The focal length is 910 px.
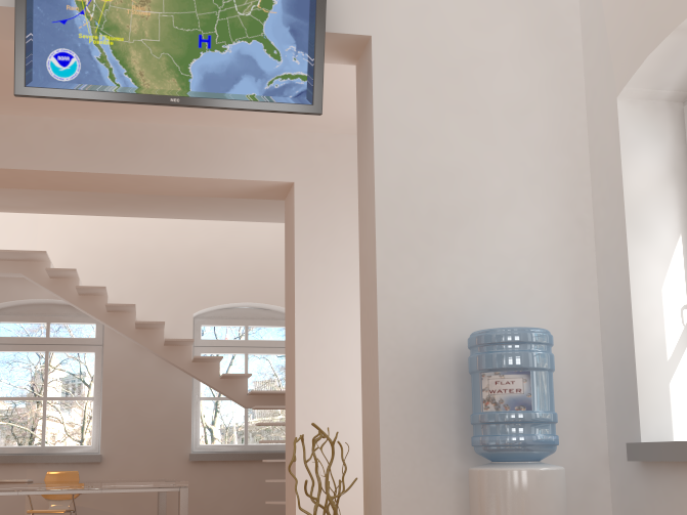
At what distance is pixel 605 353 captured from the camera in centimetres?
438

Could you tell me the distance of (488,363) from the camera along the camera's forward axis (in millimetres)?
3895

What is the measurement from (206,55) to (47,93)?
73 cm

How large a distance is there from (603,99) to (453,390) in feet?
5.30

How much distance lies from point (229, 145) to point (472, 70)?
268 cm

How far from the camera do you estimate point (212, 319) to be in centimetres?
1079

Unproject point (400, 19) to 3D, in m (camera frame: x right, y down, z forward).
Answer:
(0.28, -1.18, 4.58)

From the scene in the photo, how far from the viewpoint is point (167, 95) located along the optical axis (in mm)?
4161

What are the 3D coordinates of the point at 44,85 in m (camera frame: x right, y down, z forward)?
(-1.33, -0.76, 4.06)

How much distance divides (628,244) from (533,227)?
1.53 feet

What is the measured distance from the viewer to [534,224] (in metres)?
4.49

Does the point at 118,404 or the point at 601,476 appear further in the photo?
the point at 118,404

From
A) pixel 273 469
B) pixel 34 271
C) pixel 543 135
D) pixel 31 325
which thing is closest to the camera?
pixel 543 135

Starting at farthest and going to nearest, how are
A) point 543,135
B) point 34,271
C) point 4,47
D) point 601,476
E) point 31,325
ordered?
point 31,325 > point 34,271 > point 4,47 > point 543,135 > point 601,476

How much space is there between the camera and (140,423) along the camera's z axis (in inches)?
395

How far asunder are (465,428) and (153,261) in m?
6.90

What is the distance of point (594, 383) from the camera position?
4374 millimetres

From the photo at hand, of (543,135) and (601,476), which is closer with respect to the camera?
(601,476)

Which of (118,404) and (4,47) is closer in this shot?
(4,47)

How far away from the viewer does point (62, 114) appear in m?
6.52

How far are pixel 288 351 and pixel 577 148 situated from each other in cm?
307

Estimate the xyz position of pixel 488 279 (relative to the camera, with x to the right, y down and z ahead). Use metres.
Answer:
(0.70, 0.10, 4.38)

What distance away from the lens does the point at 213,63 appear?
421 centimetres
